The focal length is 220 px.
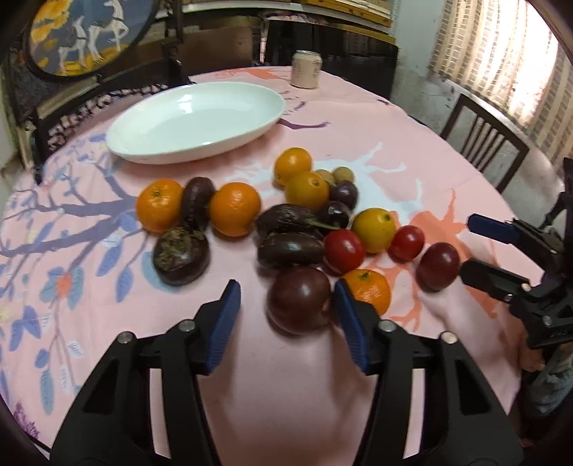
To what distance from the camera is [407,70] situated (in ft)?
3.62

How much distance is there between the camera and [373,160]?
256 mm

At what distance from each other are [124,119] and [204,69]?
3.031 feet

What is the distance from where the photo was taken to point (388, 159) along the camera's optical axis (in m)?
0.26

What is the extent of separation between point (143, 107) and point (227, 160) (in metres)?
0.22

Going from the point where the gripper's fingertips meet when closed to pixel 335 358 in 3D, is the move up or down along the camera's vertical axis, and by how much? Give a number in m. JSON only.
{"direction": "down", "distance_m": 0.046}

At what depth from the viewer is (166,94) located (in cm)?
29.5

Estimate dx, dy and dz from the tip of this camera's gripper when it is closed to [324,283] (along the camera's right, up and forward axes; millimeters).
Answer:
(21, 4, -13)

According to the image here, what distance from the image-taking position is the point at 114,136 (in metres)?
0.21

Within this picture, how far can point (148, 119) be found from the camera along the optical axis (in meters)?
0.27

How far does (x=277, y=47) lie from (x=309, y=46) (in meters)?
0.62

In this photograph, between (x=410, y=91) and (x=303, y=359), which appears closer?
(x=303, y=359)

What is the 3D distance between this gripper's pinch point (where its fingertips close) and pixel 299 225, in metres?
0.04

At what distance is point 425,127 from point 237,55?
1013 mm

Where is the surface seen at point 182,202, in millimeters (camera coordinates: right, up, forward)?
(-76, 18, 147)

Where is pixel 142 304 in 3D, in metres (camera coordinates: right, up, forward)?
(-0.101, -0.054, 0.123)

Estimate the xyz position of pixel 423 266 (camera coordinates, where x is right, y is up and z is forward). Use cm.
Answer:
(10.9, -3.1, 14.9)

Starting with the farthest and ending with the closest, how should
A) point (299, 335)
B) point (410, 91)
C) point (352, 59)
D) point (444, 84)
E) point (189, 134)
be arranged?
point (352, 59)
point (410, 91)
point (444, 84)
point (189, 134)
point (299, 335)

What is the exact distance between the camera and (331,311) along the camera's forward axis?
11.8 centimetres

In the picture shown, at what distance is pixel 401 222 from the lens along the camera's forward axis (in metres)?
0.20

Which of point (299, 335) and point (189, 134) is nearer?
point (299, 335)

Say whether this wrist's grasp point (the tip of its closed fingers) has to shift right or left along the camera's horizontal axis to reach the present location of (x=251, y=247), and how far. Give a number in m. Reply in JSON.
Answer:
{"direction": "left", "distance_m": 0.026}

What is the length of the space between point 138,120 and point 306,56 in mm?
362

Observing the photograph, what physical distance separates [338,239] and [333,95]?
402mm

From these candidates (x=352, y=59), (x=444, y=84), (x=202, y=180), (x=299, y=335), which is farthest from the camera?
(x=352, y=59)

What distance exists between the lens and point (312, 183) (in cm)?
16.6

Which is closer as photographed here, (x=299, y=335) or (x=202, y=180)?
(x=299, y=335)
